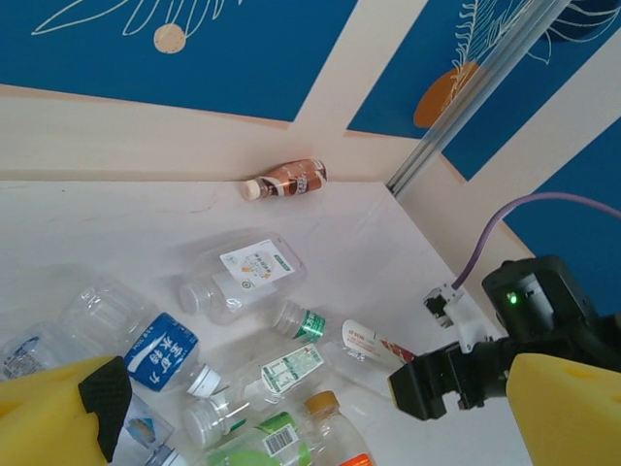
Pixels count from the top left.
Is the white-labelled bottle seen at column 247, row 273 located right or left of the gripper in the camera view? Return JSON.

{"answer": "left"}

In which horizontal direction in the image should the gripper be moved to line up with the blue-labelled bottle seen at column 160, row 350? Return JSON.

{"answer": "left"}

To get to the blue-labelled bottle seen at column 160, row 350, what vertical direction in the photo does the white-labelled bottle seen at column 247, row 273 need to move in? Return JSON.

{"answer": "down"}

